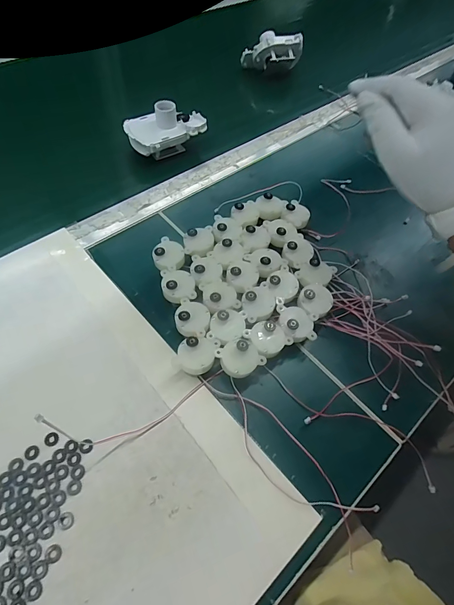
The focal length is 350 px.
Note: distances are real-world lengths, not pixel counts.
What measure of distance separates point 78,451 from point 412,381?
0.294 meters

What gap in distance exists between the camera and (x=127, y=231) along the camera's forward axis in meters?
0.403

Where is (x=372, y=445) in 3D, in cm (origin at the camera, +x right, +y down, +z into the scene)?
(12.3, 12.1, 29.7)

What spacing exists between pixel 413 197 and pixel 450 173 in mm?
29

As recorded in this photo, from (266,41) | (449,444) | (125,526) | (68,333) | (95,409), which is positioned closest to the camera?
(125,526)

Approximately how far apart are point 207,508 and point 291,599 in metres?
0.184

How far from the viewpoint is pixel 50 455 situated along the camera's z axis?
272 mm

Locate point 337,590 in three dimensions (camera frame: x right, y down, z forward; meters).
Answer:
(0.111, 0.289, 0.354)

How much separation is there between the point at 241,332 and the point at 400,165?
18.9 centimetres

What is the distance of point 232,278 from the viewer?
0.344 m

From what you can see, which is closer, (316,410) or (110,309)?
(316,410)

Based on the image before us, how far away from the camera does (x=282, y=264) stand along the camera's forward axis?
0.360 m

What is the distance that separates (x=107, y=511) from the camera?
0.841ft

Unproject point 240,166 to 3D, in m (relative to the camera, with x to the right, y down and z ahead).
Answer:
(0.018, -0.185, 0.479)

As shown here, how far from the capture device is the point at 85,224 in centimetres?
40.0

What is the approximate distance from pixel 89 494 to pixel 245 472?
0.118 m

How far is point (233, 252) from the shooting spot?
366 millimetres

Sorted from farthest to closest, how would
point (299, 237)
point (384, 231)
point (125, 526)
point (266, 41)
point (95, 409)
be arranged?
point (266, 41), point (384, 231), point (299, 237), point (95, 409), point (125, 526)

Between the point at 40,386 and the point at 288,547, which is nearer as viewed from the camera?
the point at 288,547

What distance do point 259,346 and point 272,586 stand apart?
17.0cm

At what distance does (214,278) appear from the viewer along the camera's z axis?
13.67 inches

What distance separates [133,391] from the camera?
0.306 metres

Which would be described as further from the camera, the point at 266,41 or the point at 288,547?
the point at 266,41
